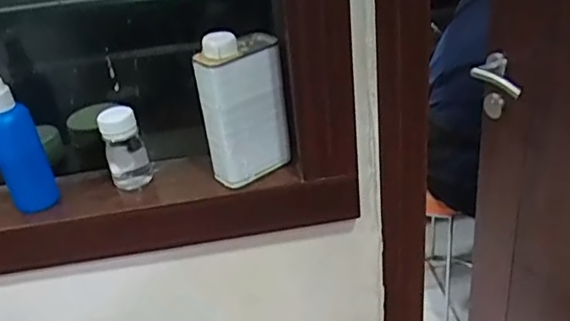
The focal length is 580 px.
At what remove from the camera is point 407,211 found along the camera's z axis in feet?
1.85

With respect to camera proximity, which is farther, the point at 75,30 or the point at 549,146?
the point at 75,30

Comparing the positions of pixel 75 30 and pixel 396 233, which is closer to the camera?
pixel 396 233

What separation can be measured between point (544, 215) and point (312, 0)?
1.14m

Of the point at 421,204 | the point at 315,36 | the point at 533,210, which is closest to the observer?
the point at 315,36

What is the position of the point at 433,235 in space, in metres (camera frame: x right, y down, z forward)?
(0.552, 0.280, 2.167)

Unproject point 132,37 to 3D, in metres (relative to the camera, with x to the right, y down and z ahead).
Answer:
(-0.452, -0.364, 1.724)

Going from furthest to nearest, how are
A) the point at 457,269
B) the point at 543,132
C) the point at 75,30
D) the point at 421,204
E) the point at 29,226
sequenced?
the point at 457,269
the point at 75,30
the point at 543,132
the point at 421,204
the point at 29,226

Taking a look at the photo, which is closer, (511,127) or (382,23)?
(382,23)

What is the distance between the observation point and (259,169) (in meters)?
0.52

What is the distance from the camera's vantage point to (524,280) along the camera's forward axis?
1.55 m

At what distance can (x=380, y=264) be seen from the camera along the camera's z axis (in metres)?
0.59

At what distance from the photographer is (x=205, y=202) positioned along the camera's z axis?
1.662 ft

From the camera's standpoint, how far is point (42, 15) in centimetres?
178.8

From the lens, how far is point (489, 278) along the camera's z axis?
1625mm

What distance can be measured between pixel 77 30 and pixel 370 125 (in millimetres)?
1495

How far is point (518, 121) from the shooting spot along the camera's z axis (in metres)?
1.14

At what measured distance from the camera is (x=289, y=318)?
60.5 cm

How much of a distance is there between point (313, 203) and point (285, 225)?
0.04 m

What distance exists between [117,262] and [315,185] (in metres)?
0.20

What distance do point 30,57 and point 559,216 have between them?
5.383 ft

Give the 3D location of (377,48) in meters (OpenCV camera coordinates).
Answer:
(0.077, -0.092, 0.479)

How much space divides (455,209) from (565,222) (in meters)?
0.36
